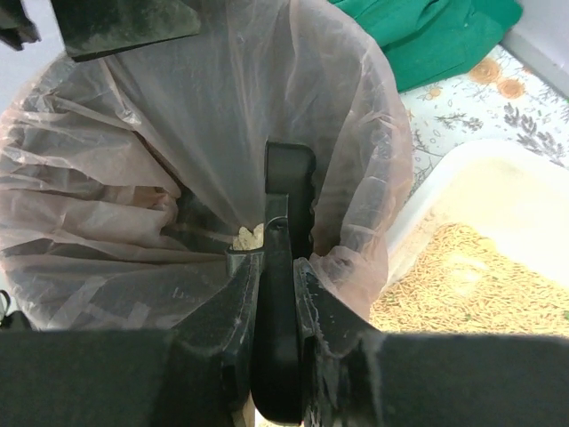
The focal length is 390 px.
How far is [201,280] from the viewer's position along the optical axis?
32.5 centimetres

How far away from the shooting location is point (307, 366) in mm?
85

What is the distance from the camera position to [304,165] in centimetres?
19.4

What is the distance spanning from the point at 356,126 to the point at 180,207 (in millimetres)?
237

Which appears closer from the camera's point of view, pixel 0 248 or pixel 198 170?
pixel 0 248

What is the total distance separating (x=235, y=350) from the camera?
7.0 centimetres

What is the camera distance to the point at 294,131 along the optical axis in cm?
27.4

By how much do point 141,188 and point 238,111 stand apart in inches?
4.21

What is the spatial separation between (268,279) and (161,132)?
22.8 centimetres

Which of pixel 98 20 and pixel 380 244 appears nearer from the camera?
pixel 380 244

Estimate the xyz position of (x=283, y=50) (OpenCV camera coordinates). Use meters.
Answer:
(-0.001, -0.106, 0.251)

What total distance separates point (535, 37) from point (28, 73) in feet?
2.080

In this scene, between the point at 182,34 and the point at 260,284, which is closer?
the point at 260,284

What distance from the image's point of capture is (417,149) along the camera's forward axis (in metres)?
0.468

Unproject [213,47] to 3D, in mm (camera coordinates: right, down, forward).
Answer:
(-49, -114, 265)

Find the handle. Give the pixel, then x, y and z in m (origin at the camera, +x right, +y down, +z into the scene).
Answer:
(279, 294), at (-0.002, 0.024, 0.115)

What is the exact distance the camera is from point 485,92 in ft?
1.557

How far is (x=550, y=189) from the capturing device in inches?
11.52
